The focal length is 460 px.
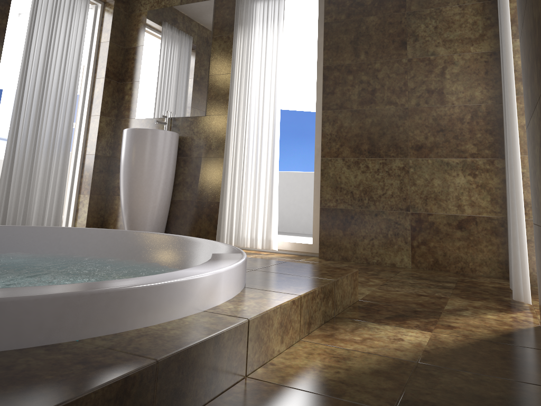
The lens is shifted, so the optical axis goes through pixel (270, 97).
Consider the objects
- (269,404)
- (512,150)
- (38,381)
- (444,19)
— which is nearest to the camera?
(38,381)

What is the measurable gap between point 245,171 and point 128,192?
0.93 meters

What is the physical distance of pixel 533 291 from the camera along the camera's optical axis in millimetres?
2336

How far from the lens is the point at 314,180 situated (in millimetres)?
3488

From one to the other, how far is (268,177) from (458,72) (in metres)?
1.57

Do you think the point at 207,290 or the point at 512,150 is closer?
the point at 207,290

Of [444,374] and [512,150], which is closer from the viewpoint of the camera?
[444,374]

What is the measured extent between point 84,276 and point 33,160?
2.07 metres

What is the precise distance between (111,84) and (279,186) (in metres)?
2.87

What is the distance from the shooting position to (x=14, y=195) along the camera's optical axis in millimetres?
3335

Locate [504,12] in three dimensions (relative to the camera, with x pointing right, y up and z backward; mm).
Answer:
(1135, 414, -2212)

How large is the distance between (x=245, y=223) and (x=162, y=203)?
700 millimetres

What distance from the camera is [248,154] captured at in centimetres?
362

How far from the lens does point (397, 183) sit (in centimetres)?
312

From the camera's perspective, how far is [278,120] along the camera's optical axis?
3.61 metres

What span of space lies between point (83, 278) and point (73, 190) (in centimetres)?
261

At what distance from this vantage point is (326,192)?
3.32 m

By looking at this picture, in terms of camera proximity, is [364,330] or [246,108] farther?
[246,108]

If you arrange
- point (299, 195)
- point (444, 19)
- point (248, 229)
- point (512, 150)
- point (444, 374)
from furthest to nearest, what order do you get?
point (299, 195)
point (248, 229)
point (444, 19)
point (512, 150)
point (444, 374)

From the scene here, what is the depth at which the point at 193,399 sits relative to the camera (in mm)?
870

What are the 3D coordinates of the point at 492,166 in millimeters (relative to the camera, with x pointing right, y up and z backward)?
(1406, -437, -2897)

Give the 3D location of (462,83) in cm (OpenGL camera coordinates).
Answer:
(130, 10, -308)

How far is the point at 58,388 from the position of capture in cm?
65
